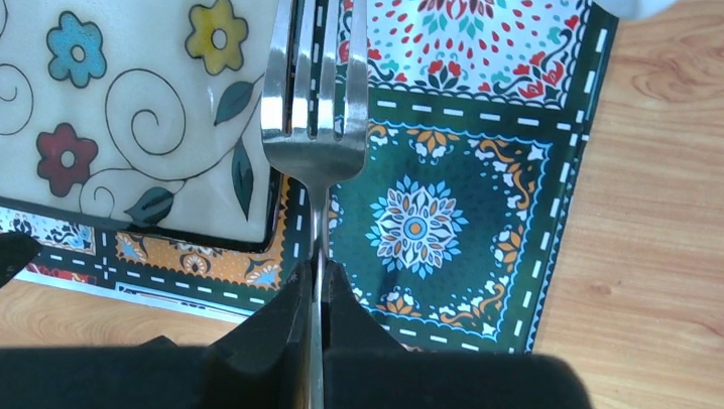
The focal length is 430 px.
In the real scene, the spot at pixel (658, 301) and the spot at pixel (595, 6) are separated by 140 mm, point to point.
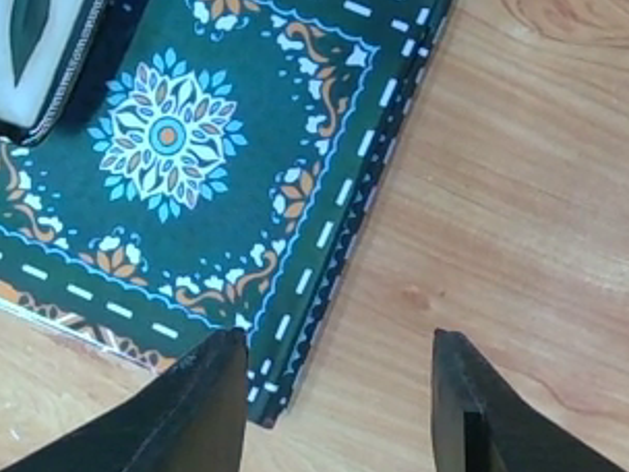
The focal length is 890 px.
In the real scene, the spot at pixel (253, 148) and the spot at pixel (369, 98) are separated by 40 mm, point to point.
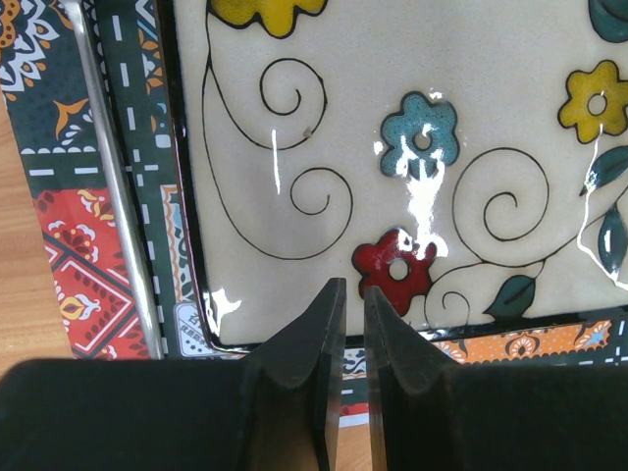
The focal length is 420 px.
In the real scene, the spot at pixel (298, 32) and the spot at pixel (540, 206) are separated by 127 mm, point to point.
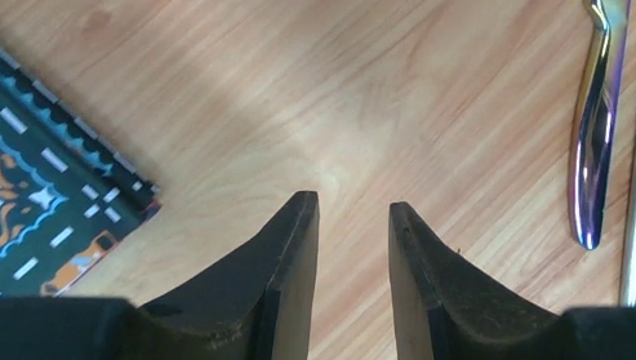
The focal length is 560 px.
In the real scene, the spot at pixel (208, 284) and the spot at pixel (23, 63) are separated by 125 mm, point to point.
